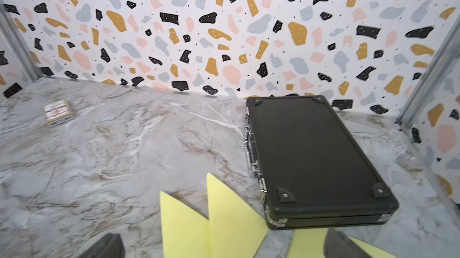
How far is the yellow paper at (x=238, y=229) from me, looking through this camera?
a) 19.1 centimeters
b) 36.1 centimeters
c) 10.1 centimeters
b
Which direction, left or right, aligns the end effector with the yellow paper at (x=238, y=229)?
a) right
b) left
a
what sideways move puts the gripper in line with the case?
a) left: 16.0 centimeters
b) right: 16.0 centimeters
b
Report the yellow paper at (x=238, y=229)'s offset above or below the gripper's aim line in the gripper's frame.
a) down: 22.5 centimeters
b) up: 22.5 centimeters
a
